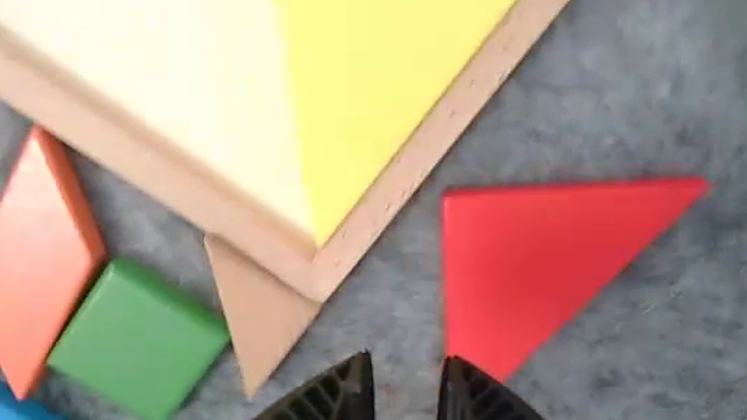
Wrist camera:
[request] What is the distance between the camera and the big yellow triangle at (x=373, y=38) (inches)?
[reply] 5.8
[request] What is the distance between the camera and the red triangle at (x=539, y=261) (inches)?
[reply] 6.6
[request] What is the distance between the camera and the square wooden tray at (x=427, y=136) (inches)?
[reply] 6.0
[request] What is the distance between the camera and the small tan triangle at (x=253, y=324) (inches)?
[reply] 6.6
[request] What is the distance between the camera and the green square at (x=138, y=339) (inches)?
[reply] 6.6
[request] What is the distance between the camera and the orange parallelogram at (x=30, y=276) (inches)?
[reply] 6.3
